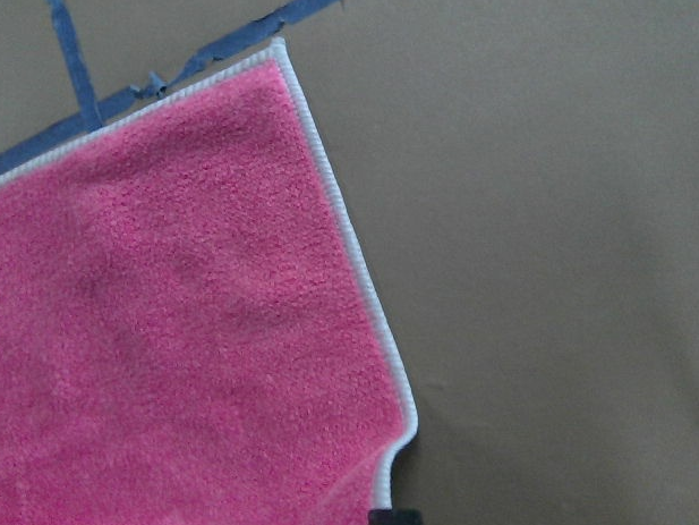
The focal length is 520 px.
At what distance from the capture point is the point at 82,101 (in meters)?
0.25

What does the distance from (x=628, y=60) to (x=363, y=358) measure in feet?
0.50

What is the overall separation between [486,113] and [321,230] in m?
0.08

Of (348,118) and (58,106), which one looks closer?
(348,118)

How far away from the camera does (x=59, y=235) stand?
0.24 meters

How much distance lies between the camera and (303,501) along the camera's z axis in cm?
21.3

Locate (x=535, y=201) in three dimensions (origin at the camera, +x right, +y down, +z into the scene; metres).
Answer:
(0.072, -0.024, 0.202)

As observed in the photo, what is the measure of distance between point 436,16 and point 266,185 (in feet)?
0.32

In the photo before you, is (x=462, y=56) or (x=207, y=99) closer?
(x=462, y=56)

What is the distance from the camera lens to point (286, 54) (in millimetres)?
226

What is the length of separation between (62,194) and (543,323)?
0.724ft

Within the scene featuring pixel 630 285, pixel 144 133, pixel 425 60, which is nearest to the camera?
pixel 630 285

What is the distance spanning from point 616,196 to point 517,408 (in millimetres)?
88

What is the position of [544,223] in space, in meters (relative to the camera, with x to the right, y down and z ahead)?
(0.075, -0.015, 0.201)

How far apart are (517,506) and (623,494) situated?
0.04 metres

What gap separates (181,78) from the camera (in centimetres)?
23.7

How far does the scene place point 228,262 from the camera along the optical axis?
0.742ft

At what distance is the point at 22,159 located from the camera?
25.5 centimetres

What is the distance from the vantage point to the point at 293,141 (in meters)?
0.22

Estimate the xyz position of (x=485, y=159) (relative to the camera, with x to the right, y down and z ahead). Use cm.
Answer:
(5.4, -4.1, 20.6)

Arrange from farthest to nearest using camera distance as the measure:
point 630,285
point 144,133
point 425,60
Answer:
point 144,133 → point 425,60 → point 630,285

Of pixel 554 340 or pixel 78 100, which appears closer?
pixel 554 340

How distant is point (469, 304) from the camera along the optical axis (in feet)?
0.67
